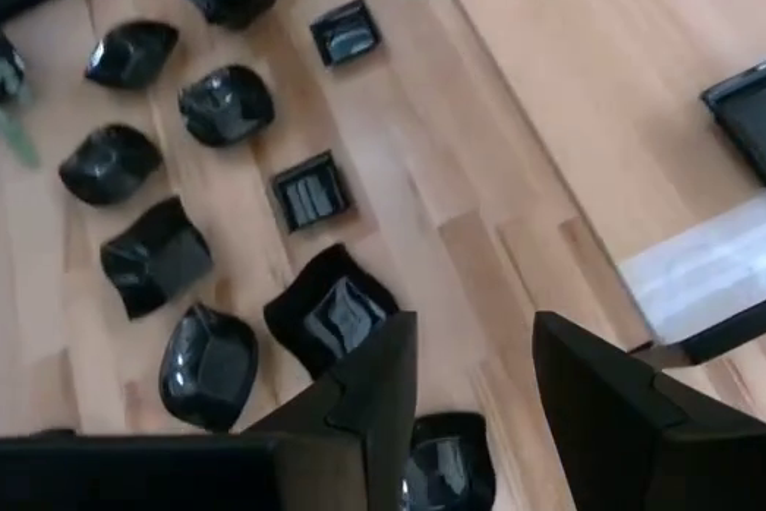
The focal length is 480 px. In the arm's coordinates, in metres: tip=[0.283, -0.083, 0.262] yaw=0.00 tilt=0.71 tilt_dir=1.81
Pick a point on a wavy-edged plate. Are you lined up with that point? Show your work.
Wavy-edged plate: at (331, 312)
Where the gripper would land, going straight down: (518, 384)
Gap right in the picture ~ -0.143 m
Gap up in the picture ~ 0.054 m
Picture right, in the arm's axes = (cos(yaw), sin(yaw)) = (cos(0.00), sin(0.00)) = (1.000, 0.000)
Picture up, in the arm's axes = (-sin(yaw), cos(yaw)) = (0.000, 1.000)
Move = gap right * picture right + gap up * picture up = -0.143 * (1.000, 0.000) + 0.054 * (0.000, 1.000) = (-0.143, 0.054) m
Target = tip + move = (0.283, -0.083) + (-0.143, 0.054) = (0.140, -0.029) m
Length of the move = sqrt((-0.143)**2 + 0.054**2) = 0.153 m
Lined up (within 0.02 m)? 0.153 >= 0.02, so no
